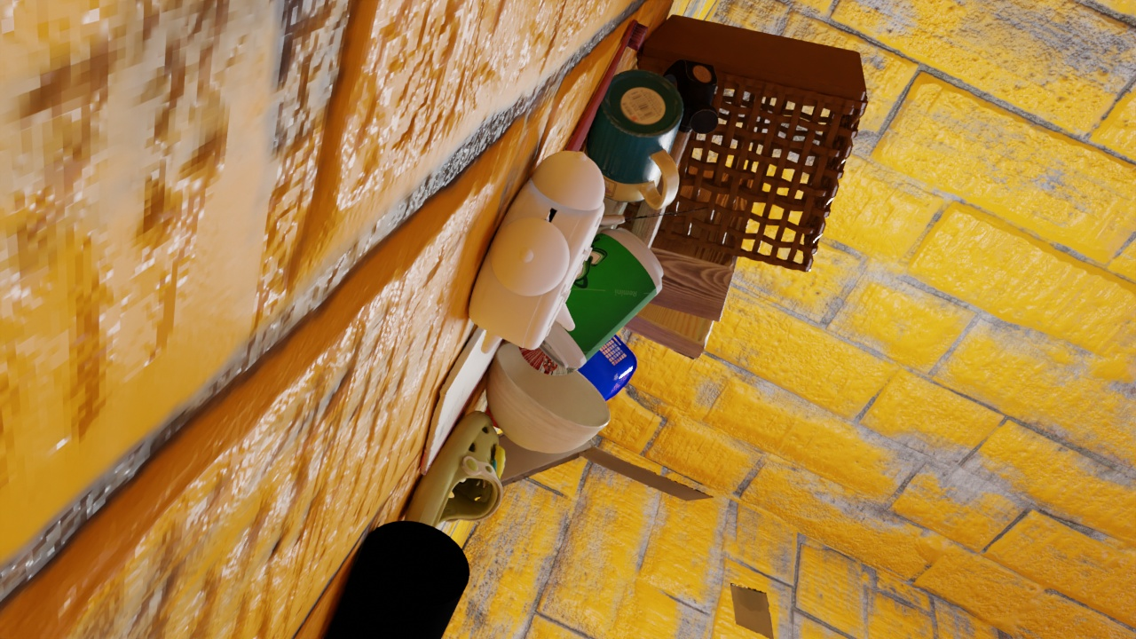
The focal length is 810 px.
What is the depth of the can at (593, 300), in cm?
83.1
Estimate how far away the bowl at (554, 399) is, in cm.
92.3
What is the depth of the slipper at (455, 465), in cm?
84.2
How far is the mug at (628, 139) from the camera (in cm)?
78.2
